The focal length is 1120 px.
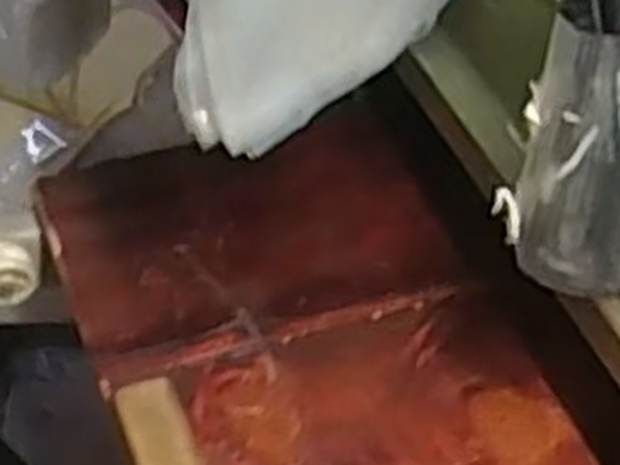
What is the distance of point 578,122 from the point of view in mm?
500

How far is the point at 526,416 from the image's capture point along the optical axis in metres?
0.641

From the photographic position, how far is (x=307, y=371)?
648 millimetres

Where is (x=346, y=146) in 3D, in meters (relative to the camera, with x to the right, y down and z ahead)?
(0.023, -0.058, 0.790)

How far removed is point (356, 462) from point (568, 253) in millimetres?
162

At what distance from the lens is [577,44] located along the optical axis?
49.6cm

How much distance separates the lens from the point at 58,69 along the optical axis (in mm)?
786

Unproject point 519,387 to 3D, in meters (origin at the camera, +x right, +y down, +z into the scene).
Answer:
(0.117, 0.089, 0.656)

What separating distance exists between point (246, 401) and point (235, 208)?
0.537 feet

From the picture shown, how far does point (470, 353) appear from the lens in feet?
2.205

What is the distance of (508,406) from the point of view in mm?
645

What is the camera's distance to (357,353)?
2.172 feet

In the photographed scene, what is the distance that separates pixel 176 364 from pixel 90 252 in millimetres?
112

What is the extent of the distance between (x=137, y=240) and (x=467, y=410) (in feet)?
0.770

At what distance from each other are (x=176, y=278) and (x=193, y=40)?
0.719ft

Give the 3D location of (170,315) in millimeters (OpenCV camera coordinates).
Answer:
(-83, 50, 665)

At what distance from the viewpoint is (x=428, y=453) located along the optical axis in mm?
614
